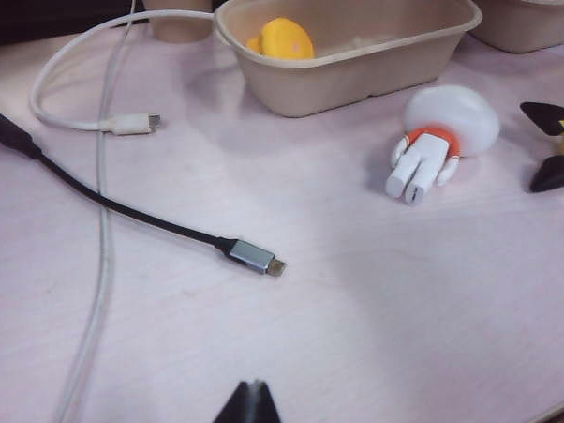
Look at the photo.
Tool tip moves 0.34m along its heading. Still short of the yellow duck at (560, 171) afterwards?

no

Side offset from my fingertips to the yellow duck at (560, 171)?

right: 15.9cm

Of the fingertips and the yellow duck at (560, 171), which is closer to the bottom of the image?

the fingertips

